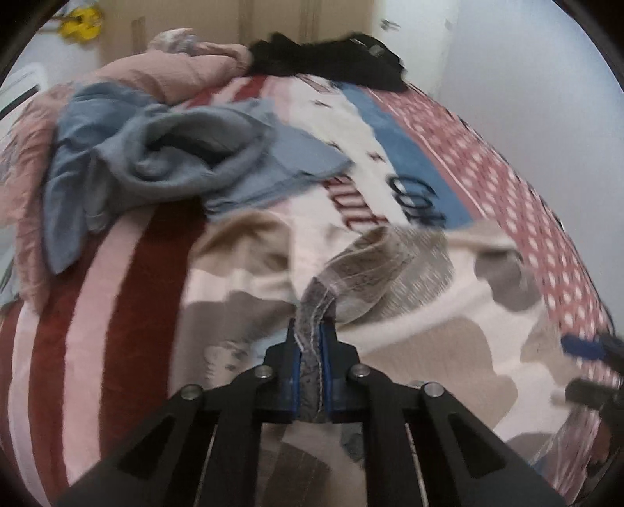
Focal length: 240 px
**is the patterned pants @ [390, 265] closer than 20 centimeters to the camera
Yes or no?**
Yes.

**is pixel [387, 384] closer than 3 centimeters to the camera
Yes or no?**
No.

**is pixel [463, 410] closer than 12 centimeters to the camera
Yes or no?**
Yes.

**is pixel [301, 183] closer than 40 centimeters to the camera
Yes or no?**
Yes.

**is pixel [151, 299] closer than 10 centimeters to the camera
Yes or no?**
No.

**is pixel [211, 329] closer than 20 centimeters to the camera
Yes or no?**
Yes.

